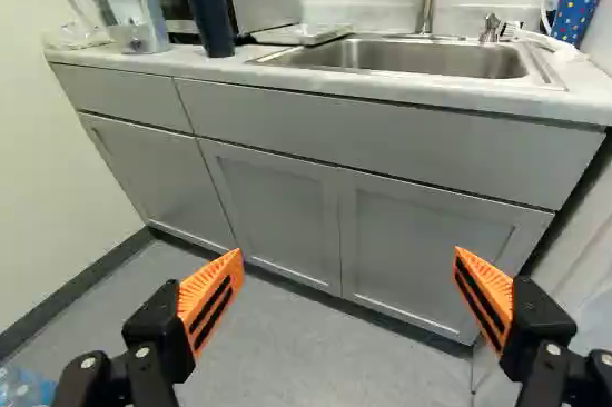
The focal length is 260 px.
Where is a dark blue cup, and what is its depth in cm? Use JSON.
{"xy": [208, 16], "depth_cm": 59.7}
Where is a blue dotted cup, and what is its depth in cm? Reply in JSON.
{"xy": [576, 11], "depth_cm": 61.2}
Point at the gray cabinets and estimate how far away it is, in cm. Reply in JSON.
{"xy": [275, 202], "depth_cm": 80.6}
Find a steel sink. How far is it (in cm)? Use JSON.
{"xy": [424, 60], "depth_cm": 82.9}
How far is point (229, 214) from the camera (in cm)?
95.0
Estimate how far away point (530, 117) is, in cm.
41.6
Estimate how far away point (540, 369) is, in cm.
9.6
